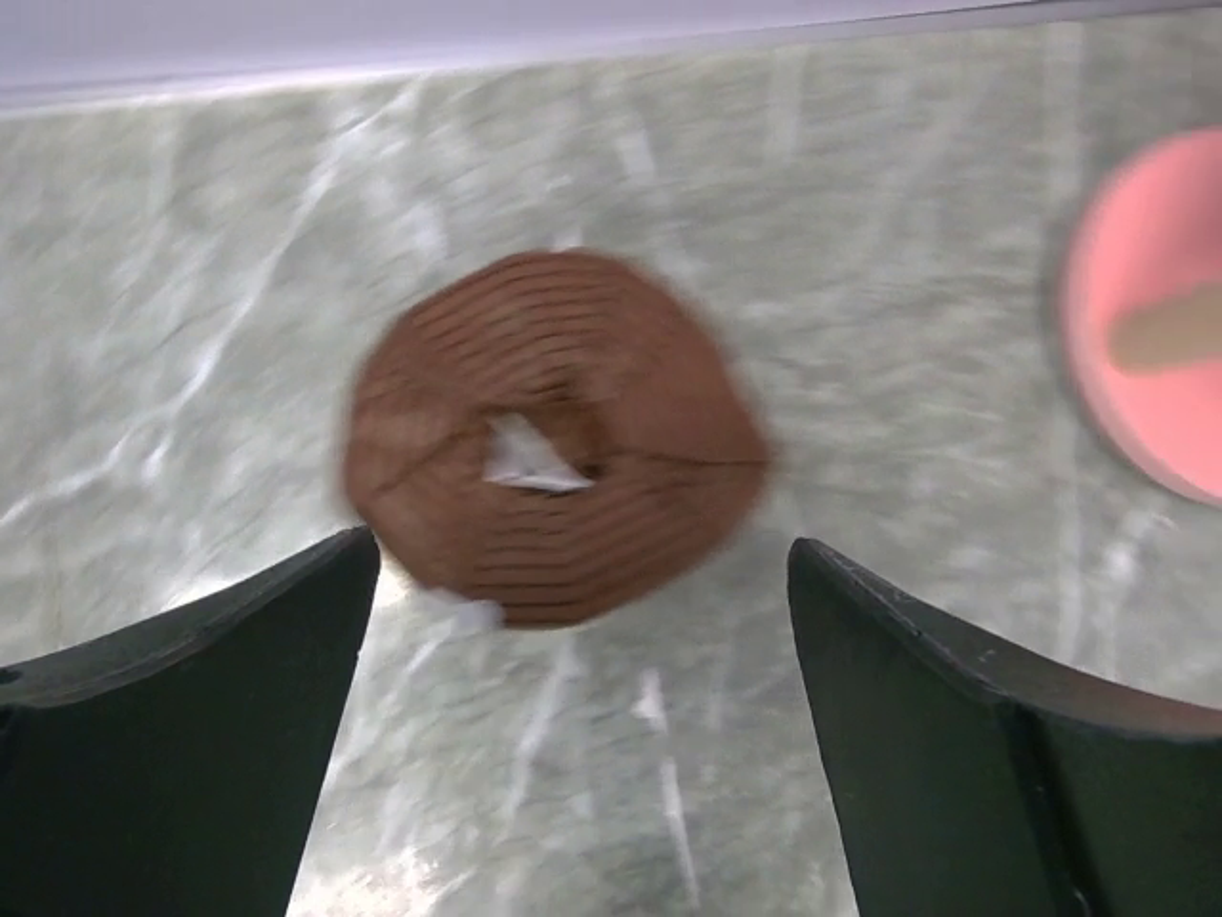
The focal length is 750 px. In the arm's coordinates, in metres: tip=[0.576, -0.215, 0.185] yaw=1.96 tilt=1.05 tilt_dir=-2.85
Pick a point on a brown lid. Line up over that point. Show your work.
Brown lid: at (566, 342)
Going straight down, the gripper lands at: (556, 559)
Error right in the image ≈ 0.001 m
Error up in the image ≈ 0.060 m
Image right, in the arm's axes = (cos(yaw), sin(yaw)) = (cos(1.96), sin(1.96)) = (-0.379, 0.925)
Image up, in the arm's axes = (-sin(yaw), cos(yaw)) = (-0.925, -0.379)
Move = error right · image right + error up · image up = 0.001 · (-0.379, 0.925) + 0.060 · (-0.925, -0.379) = (-0.056, -0.022) m
Target = tip + move = (0.576, -0.215) + (-0.056, -0.022) = (0.520, -0.237) m
Length of the move = √((-0.056)² + (-0.022)²) = 0.060 m
Lined up already (within 0.02 m)? 0.060 ≥ 0.02, so no
